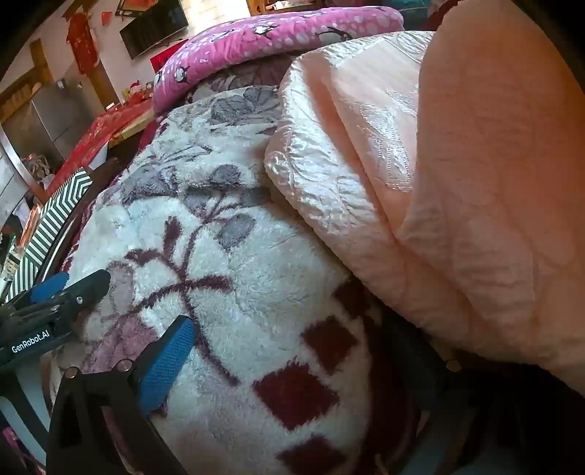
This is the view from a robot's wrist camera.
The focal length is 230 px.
Input: depth of the point at (315, 280)
[centimetres] A rough figure will do. Number only.
Output: 11
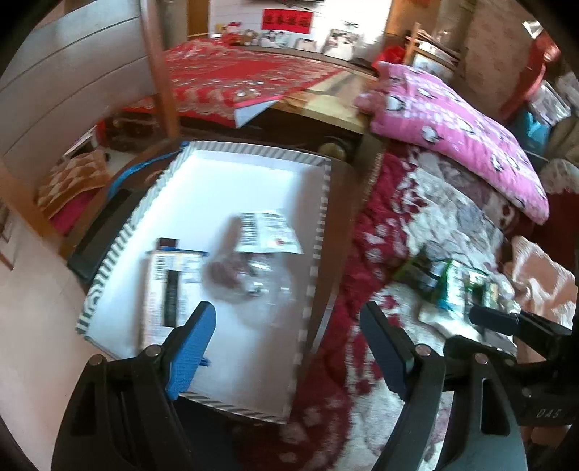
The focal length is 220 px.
Input: depth of the point at (371, 409)
[centimetres] A rough figure will do. Number only.
Output: 18
